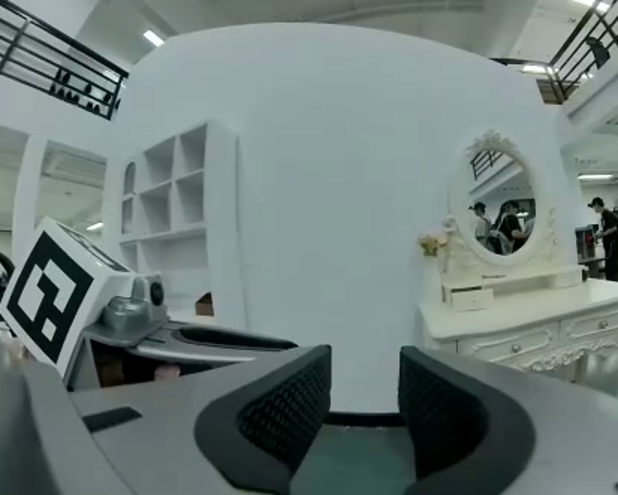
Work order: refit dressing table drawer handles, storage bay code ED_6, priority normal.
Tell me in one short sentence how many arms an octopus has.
An octopus has eight arms.

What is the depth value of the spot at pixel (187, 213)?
Roughly 4.6 feet

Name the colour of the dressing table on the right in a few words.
White or cream

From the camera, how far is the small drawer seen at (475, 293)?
Roughly 2.4 feet

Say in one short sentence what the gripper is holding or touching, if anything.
The gripper is open and isn't holding anything.

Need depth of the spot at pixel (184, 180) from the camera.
Roughly 4.3 feet

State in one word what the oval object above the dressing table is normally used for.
Reflection

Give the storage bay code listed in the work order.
ED_6

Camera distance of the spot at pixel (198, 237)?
Roughly 4.5 feet

